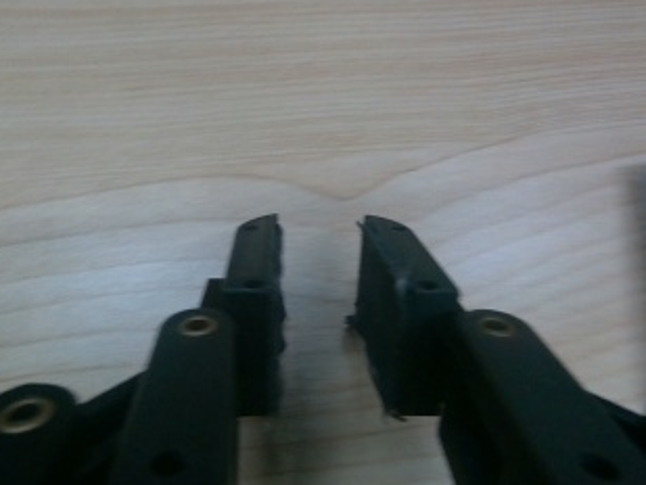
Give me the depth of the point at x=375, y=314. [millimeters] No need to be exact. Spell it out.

Eighty-seven millimetres

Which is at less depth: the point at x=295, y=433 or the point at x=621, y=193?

The point at x=295, y=433

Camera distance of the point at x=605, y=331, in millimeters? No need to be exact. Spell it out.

One hundred eighteen millimetres

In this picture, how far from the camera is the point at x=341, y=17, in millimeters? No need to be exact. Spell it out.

One hundred sixty-three millimetres

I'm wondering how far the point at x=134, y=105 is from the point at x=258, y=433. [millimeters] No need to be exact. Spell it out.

One hundred three millimetres

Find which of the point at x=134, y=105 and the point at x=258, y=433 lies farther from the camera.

The point at x=134, y=105

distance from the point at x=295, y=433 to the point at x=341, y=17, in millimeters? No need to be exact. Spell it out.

One hundred thirty-nine millimetres

